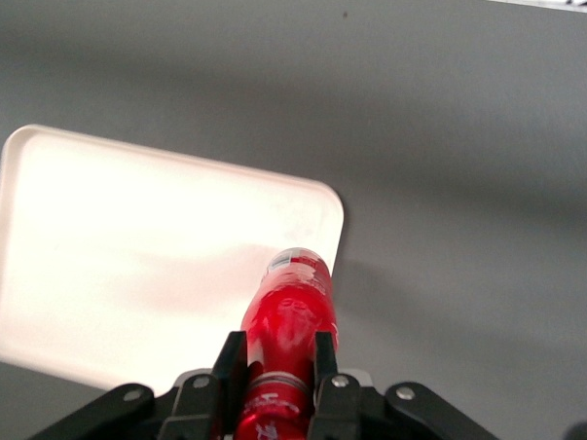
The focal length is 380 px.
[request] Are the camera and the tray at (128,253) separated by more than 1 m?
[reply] Nope.
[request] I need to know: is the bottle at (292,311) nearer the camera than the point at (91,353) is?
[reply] Yep.
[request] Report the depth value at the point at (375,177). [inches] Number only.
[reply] 14.4
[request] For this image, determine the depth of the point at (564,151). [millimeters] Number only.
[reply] 346
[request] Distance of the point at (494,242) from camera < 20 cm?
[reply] Nope.
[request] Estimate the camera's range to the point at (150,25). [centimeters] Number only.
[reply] 38.1
